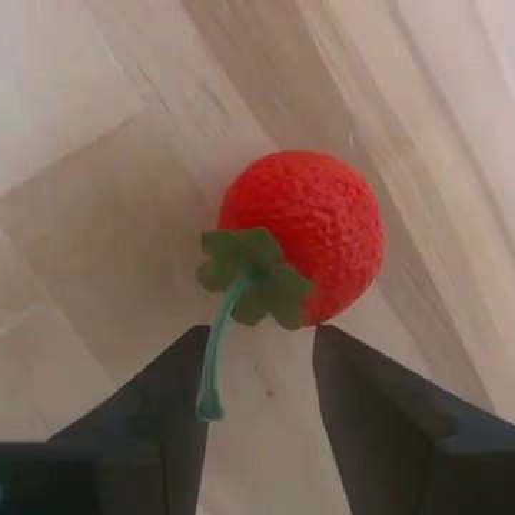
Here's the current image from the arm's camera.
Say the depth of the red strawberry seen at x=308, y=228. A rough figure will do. 4 inches
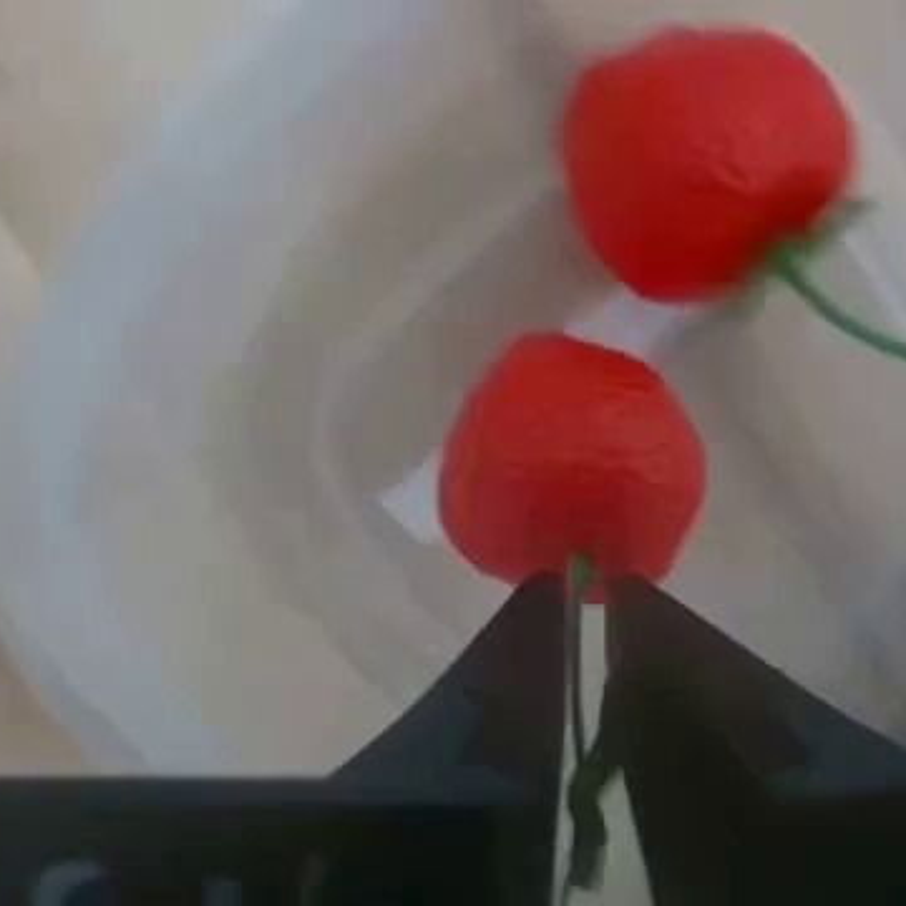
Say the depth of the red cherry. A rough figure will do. 4 inches
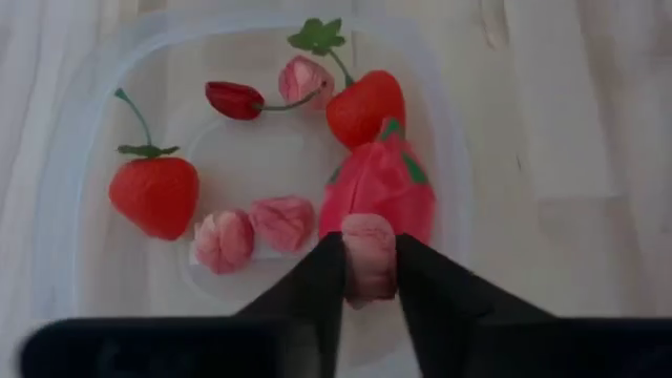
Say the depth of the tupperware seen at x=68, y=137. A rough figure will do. 8 inches
